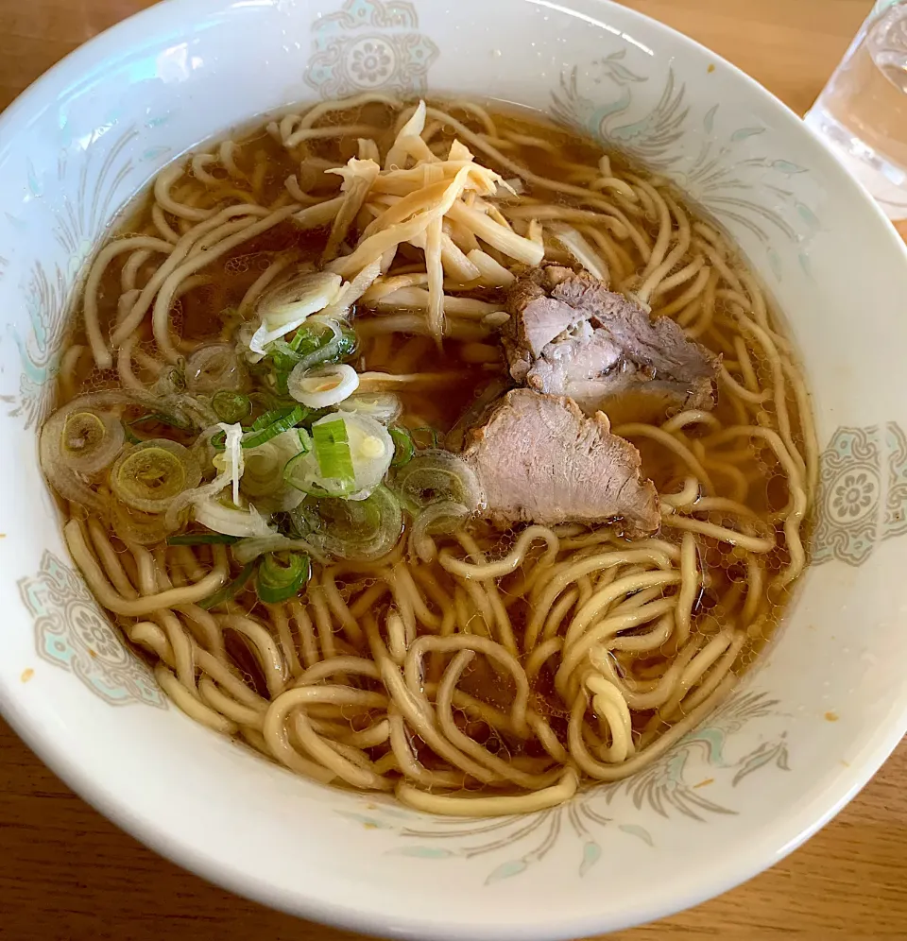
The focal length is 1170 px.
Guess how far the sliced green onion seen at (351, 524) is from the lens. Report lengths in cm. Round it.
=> 25 centimetres.
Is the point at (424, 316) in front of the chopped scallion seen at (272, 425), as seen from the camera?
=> No.
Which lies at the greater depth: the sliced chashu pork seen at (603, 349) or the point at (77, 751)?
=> The sliced chashu pork seen at (603, 349).
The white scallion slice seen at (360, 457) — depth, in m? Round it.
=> 0.25 metres.
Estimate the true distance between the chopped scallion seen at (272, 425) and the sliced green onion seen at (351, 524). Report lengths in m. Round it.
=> 0.03 metres.
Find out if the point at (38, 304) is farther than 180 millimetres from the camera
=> Yes.
